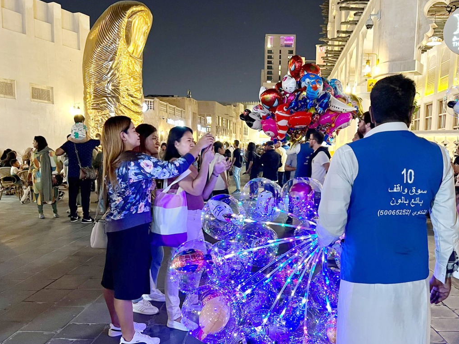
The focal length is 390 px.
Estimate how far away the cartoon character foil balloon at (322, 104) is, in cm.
466.8
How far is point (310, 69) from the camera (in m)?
4.754
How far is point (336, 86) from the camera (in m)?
5.051
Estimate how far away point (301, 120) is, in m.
4.723
